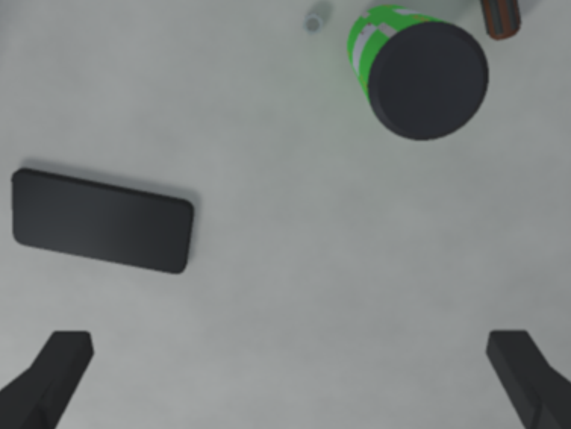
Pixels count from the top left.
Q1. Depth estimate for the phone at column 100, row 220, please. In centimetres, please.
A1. 38.5

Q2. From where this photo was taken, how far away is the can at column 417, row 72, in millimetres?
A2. 198

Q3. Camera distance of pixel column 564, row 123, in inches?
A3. 13.4

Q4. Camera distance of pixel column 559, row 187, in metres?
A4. 0.362

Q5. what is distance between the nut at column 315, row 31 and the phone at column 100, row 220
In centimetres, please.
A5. 22.4

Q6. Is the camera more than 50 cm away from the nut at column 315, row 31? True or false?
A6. false

